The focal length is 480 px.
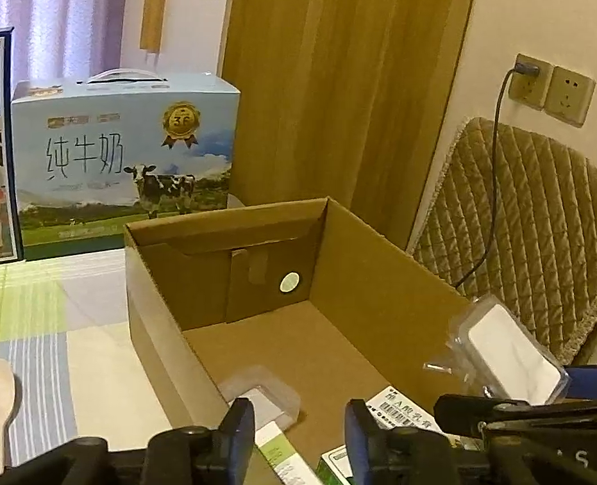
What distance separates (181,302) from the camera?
449mm

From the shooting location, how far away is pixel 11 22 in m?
1.09

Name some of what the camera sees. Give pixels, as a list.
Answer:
- cardboard box (159, 294)

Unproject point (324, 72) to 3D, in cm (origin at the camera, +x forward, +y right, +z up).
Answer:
(77.3, 4.2, 28.9)

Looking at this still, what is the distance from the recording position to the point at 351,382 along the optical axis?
0.45 meters

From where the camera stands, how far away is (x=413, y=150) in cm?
97.0

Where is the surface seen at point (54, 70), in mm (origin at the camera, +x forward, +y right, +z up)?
(1220, -713, 525)

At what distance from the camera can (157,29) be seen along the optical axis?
0.93 metres

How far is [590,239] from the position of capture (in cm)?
64.8

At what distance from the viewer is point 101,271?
537mm

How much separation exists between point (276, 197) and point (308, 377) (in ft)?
1.51

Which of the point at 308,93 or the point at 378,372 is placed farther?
the point at 308,93

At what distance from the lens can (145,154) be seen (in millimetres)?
543

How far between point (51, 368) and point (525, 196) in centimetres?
74.6

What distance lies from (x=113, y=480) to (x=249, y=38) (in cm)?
69.5

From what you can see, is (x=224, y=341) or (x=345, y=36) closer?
(x=224, y=341)

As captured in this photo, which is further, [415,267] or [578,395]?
[415,267]

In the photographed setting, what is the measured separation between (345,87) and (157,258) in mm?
533
